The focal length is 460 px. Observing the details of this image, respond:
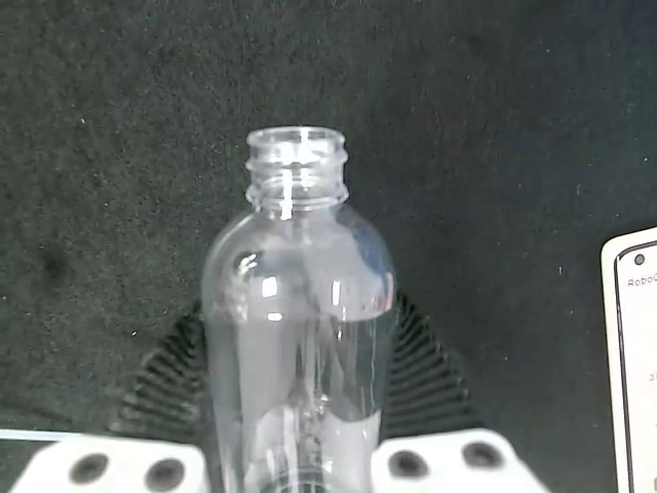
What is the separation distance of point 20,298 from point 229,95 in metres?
0.109

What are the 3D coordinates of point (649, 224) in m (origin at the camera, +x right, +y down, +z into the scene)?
(0.143, -0.008, 0.204)

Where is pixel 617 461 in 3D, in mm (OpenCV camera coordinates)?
(141, 105, 222)

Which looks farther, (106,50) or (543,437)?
(543,437)

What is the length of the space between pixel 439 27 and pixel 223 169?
9.8cm

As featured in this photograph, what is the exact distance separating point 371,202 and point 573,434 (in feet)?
0.480

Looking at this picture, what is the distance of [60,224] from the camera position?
0.564 feet

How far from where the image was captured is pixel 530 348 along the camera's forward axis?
0.205m

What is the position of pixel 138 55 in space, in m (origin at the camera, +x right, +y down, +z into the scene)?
(-0.065, -0.066, 0.165)

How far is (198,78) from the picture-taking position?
0.169 m

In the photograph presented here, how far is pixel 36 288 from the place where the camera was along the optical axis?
0.175 meters

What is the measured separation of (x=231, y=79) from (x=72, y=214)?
0.076 metres

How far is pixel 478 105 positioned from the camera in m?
0.184

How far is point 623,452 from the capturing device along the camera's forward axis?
22.1 cm

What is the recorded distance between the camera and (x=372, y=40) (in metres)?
0.175

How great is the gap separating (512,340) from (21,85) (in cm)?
21.5

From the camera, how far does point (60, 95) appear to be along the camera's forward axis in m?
0.164

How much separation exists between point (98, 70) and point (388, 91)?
105mm

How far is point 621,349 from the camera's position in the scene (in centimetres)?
21.0
